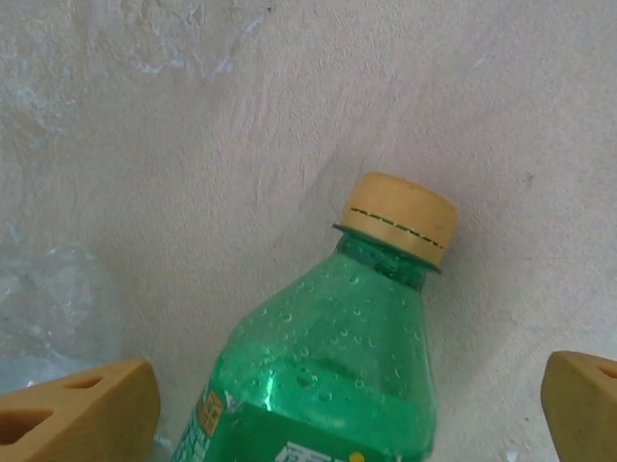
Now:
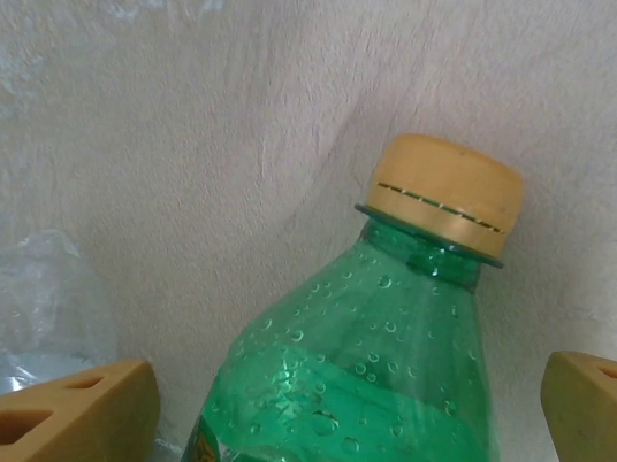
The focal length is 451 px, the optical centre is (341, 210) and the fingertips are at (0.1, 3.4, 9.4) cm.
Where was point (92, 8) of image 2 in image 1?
[123, 64]
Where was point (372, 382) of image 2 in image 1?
[342, 350]
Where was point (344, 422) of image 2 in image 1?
[321, 378]
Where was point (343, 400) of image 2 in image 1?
[321, 363]
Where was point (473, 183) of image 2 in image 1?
[419, 208]
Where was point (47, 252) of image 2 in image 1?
[74, 259]
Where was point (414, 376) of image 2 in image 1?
[374, 346]
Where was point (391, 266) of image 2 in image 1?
[359, 268]
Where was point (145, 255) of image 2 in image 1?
[152, 268]
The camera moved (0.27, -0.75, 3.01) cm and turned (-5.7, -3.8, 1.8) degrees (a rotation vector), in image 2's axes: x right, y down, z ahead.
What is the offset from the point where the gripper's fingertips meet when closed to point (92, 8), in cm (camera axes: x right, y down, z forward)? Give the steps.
In image 1: (123, 64)
Lens distortion: small
Corrected for the turn = (123, 64) rotated by (5.7, 3.8, -1.8) degrees = (146, 25)
Disparity in x = 146 - 92 = 54 px
Pixels from centre = 146 - 341 = -195 px
Depth = (focal length * move right - pixels from centre * move ahead) / disparity = (451 * 0.27 - (-195) * 3.01) / 54 = (121.77 - (-586.95)) / 54 = 708.72 / 54 = 13.1 cm
Right of the camera: about -7.4 cm
Down from the camera: about -6.0 cm
Offset = (right, down, depth) - fingertips = (-7.4, -6.0, 13.1) - (0.1, 3.4, 9.4) = (-7.5, -9.4, 3.7) cm
Would the fingertips close on that exact spot? no
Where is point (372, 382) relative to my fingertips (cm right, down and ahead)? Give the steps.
In image 1: (342, 350)
Lens distortion: small
Corrected for the turn = (342, 350) rotated by (5.7, 3.8, -1.8) degrees = (375, 302)
Disparity in y = 302 - 382 = -80 px
Pixels from centre = 302 - 210 = 92 px
Depth = (focal length * move down - pixels from centre * move ahead) / disparity = (451 * (-0.75) - 92 * 3.01) / (-80) = (-338.25 - 276.92) / (-80) = -615.17 / (-80) = 7.7 cm
Right of the camera = (x - centre x) * depth / focal length = (372 - 341) * 7.7 / 451 = 0.5 cm
Down from the camera = (y - centre y) * depth / focal length = (382 - 210) * 7.7 / 451 = 2.9 cm
Offset = (right, down, depth) - fingertips = (0.5, 2.9, 7.7) - (0.1, 3.4, 9.4) = (0.4, -0.5, -1.7) cm
Would the fingertips close on that exact spot? maybe
